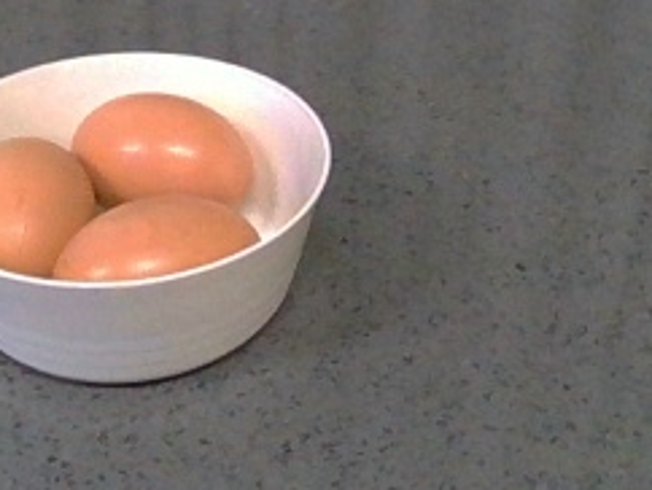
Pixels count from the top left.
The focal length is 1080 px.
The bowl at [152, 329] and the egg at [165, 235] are 0.9 inches apart.
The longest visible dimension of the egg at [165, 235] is 1.9 inches.
